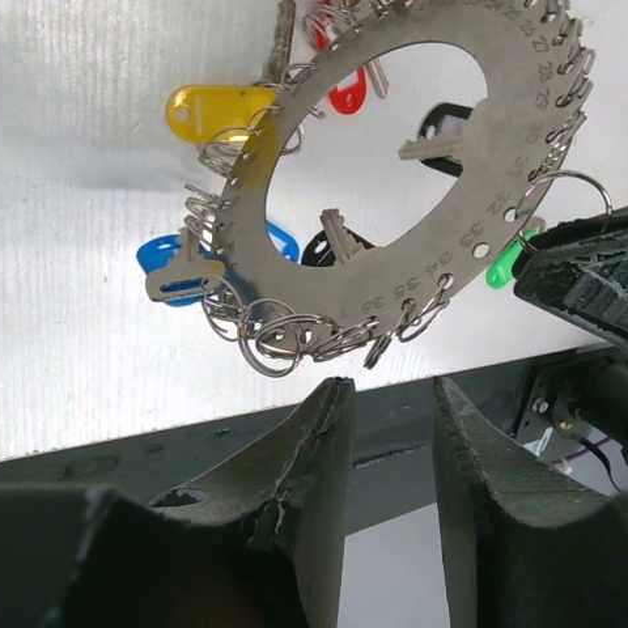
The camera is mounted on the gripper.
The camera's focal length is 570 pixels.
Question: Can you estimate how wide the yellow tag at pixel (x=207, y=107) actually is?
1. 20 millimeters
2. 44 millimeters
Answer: 1

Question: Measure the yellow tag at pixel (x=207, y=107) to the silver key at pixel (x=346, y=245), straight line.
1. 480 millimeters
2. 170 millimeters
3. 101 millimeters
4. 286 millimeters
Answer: 3

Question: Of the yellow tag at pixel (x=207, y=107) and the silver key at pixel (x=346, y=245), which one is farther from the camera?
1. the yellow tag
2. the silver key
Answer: 1

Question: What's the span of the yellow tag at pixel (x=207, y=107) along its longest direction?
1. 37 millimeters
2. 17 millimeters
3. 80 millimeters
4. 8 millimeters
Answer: 1

